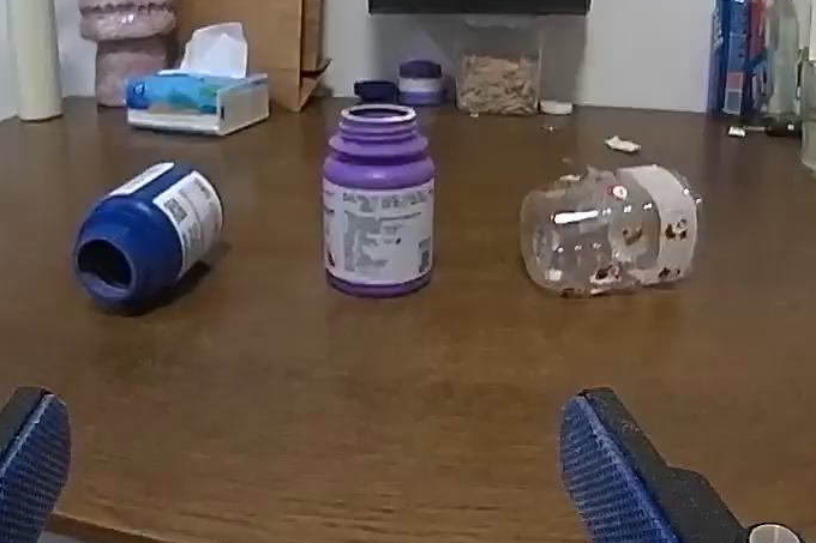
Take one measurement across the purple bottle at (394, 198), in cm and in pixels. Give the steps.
Actual size: about 6.3 cm
Endpoints: (321, 198), (435, 198)
Size in the image = 435 - 321 = 114 px
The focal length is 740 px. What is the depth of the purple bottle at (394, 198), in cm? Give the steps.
Depth = focal length * actual size / size in the image = 740 * 6.3 / 114 = 40.9 cm
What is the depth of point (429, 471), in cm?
26.6
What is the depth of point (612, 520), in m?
0.091
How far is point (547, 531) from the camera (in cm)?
22.8
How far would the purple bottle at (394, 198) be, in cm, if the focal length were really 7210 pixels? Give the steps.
Depth = focal length * actual size / size in the image = 7210 * 6.3 / 114 = 398.4 cm
